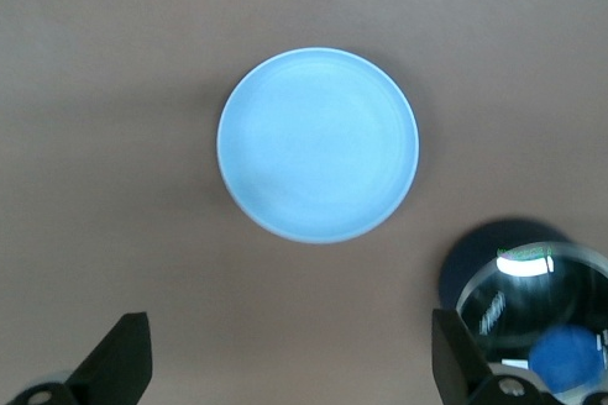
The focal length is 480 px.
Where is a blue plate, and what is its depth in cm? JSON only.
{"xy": [318, 136], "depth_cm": 49.1}
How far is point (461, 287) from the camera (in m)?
0.44
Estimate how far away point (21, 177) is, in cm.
51.1
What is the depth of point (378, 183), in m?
0.49
